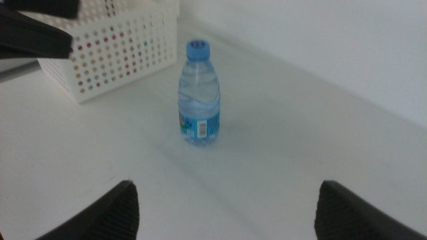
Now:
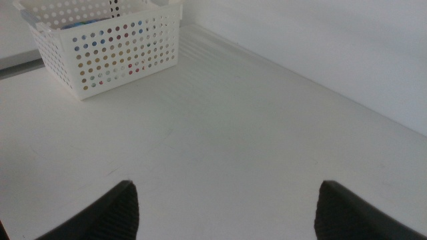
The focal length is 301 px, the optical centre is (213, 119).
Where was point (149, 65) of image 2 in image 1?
[147, 65]
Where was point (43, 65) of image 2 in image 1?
[39, 68]
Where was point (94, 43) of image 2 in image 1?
[89, 44]
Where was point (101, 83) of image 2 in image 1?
[98, 85]
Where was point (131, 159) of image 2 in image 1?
[131, 163]
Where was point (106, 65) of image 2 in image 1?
[102, 67]
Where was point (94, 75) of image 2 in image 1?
[90, 77]
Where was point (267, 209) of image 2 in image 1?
[272, 212]
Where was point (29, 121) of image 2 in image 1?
[26, 126]
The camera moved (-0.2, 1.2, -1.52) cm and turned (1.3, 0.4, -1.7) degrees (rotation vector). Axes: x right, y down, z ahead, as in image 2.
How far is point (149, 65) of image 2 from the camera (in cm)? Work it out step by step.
Match in image 1: (147, 65)
Lens distortion: small
Without the rotation = (147, 65) rotated by (-1.3, -0.4, 1.7) degrees = (147, 70)
Disparity in y = 70 - 65 = 5 px, too small to triangulate
Depth by eye ≈ 65.0 cm
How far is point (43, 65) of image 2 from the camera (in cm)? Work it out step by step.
Match in image 1: (39, 68)
Lens distortion: small
Without the rotation = (39, 68) rotated by (-1.3, -0.4, 1.7) degrees = (38, 70)
Disparity in x = 38 - 43 = -5 px, too small to triangulate
Depth by eye ≈ 70.3 cm
